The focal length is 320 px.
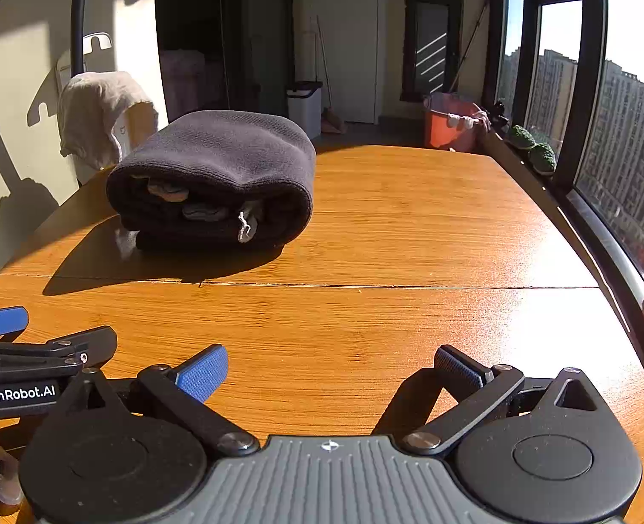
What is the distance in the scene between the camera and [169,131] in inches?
9.37

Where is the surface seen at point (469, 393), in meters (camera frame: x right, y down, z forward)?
(0.052, 0.046, 0.096)

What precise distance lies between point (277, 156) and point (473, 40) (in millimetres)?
2523

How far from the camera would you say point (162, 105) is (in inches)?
34.06

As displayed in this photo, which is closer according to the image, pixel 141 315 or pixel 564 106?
pixel 141 315

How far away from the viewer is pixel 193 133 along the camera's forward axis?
23.8 centimetres

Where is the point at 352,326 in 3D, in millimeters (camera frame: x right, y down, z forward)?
(17, 36, 174)

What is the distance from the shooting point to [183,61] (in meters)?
1.632

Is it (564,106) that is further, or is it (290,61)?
(290,61)

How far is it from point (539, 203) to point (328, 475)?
1.432 meters

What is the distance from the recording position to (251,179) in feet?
0.695

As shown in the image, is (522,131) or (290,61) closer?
(522,131)

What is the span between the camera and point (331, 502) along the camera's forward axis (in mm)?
40

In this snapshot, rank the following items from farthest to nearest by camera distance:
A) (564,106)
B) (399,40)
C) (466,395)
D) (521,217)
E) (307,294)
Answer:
(399,40) → (564,106) → (521,217) → (307,294) → (466,395)

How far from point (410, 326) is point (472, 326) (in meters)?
0.038

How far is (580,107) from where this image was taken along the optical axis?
2.662ft

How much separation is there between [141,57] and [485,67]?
7.693 feet

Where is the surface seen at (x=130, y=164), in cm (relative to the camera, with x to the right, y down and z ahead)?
(-13.9, -7.2, 19.3)

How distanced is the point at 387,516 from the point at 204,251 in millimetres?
221

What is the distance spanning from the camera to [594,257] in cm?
71.9

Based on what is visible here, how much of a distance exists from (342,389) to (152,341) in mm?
113

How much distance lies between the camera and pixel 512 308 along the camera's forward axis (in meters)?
0.178

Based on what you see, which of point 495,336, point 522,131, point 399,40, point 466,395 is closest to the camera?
point 466,395
